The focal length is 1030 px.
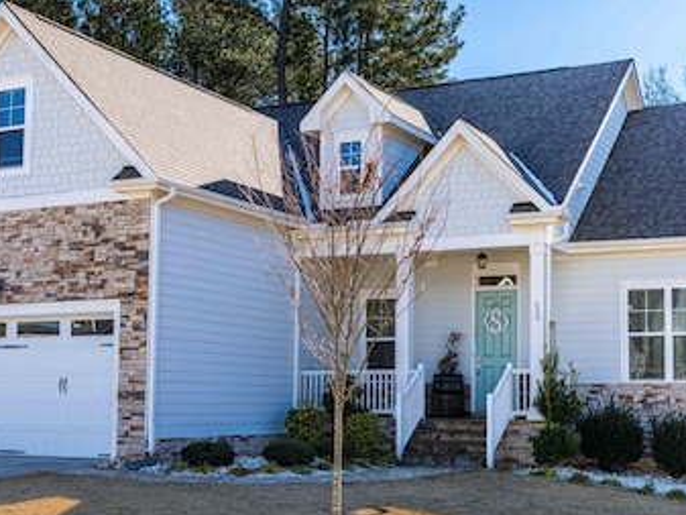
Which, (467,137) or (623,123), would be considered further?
(623,123)

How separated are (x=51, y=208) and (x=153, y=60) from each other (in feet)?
60.6

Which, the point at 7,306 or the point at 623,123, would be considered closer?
the point at 7,306

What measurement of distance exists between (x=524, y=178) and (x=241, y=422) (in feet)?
20.4

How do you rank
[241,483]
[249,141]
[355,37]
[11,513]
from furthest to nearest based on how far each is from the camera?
1. [355,37]
2. [249,141]
3. [241,483]
4. [11,513]

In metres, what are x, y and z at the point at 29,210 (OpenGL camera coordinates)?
(-5.06, 0.75, -16.71)

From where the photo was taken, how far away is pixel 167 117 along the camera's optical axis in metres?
18.0

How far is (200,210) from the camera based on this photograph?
1639 cm

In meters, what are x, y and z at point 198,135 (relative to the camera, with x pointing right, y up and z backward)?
(-2.54, 2.14, -18.25)

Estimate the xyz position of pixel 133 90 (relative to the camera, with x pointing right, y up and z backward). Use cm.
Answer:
(-362, 288, -1798)

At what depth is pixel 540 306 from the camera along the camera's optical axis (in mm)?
16413

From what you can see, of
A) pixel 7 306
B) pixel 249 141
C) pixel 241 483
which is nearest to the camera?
pixel 241 483

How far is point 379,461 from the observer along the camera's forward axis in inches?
640

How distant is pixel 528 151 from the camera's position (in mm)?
19127

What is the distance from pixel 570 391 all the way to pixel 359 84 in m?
6.97

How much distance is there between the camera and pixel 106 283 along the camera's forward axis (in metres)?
15.7

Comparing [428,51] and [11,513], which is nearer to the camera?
[11,513]

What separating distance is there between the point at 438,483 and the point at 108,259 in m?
6.09

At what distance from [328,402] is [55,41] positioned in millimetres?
7589

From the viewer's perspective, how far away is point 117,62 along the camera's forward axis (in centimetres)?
1876

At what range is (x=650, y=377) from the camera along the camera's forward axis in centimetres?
1682

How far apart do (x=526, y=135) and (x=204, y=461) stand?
9156 millimetres

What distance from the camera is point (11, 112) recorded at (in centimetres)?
1721
